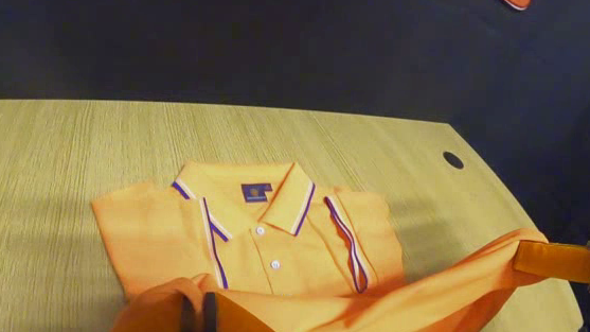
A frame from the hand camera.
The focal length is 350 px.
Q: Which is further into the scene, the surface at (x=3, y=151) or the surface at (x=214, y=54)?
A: The surface at (x=214, y=54).
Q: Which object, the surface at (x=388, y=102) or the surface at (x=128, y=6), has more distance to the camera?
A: It's the surface at (x=388, y=102).
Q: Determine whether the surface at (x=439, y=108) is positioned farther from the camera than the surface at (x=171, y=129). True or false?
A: True
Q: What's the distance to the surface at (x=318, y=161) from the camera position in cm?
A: It's about 51.1 centimeters away.
